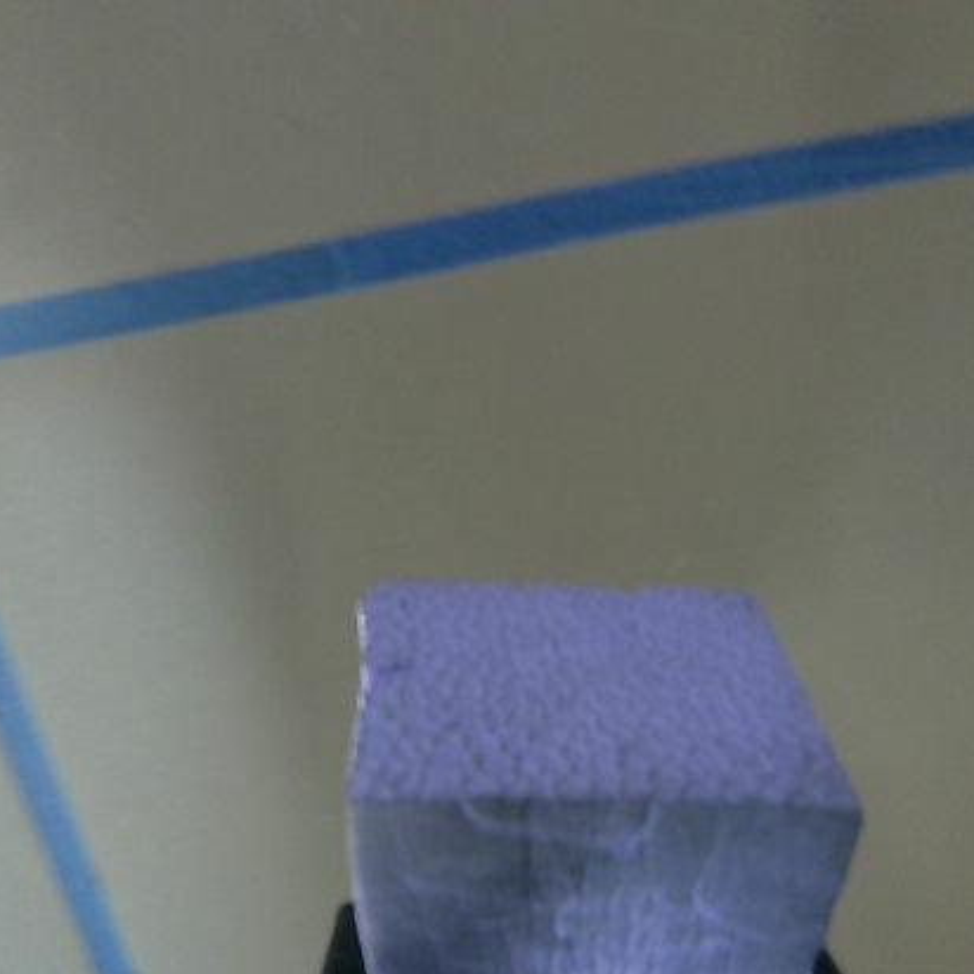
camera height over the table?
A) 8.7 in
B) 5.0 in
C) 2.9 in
A)
